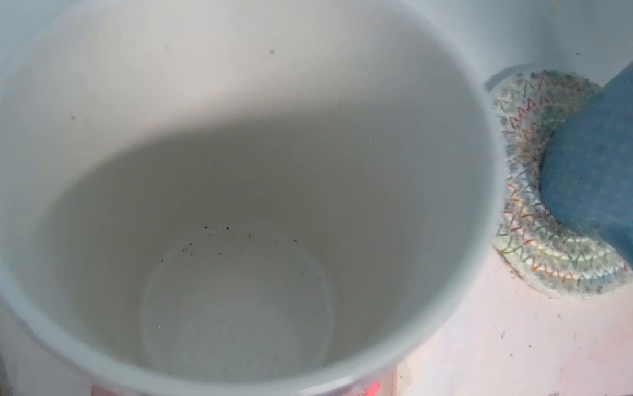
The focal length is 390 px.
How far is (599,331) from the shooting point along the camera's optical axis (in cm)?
19.9

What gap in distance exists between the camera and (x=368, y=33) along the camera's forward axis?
0.271ft

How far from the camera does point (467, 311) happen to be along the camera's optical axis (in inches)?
7.05

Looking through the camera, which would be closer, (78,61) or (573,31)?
(78,61)

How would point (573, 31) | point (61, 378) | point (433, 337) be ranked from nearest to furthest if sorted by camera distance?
1. point (61, 378)
2. point (433, 337)
3. point (573, 31)

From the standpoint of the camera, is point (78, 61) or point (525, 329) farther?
point (525, 329)

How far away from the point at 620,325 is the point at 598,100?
0.096 metres

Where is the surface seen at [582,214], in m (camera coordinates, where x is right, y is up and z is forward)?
(0.110, -0.009, 0.191)

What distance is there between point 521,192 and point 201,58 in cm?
16.9

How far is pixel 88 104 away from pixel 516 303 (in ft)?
0.611

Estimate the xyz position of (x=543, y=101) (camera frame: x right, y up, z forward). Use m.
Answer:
(0.107, 0.040, 0.227)

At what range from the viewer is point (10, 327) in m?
0.117

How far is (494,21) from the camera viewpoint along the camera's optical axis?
0.775 feet

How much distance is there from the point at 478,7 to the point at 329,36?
17.8 centimetres

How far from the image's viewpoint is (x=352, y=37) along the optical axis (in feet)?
0.275

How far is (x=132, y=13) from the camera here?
2.96 inches

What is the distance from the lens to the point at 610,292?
206 mm
